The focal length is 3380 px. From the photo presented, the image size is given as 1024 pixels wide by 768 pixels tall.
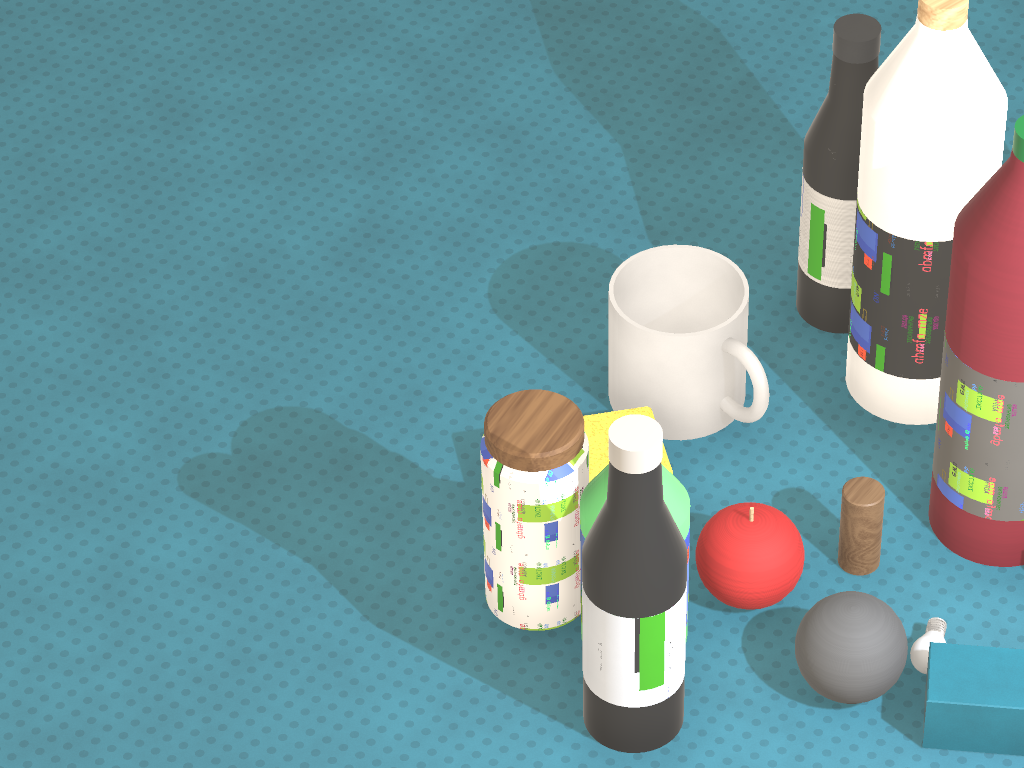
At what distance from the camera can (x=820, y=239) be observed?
2.217 meters

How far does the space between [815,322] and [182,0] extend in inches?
23.33

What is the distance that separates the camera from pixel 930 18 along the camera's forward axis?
6.616ft

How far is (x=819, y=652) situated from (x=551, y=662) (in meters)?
0.170

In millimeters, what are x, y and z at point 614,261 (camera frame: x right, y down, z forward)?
(70, -84, 2323)

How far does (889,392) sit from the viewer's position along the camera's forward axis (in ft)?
7.166

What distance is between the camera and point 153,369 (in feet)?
7.385

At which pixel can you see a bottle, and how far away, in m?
(634, 600), 1.907 m

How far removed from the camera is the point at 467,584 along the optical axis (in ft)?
6.885

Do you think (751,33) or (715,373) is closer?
(715,373)

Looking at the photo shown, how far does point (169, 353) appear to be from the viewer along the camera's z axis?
2262 mm

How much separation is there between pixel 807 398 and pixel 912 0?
45.1cm

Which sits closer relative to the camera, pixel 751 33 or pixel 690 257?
pixel 690 257

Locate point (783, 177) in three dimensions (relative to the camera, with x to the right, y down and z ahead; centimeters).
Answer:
(19.1, -14.6, 238.7)

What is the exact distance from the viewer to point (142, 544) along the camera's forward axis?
6.988 feet

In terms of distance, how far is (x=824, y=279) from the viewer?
2236 mm

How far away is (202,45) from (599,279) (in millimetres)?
398
